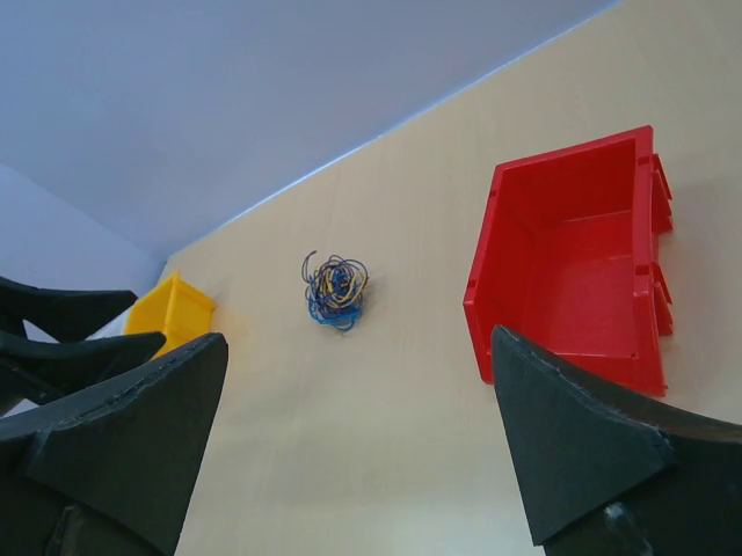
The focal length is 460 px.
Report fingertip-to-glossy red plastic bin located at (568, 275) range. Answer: 28.3 cm.
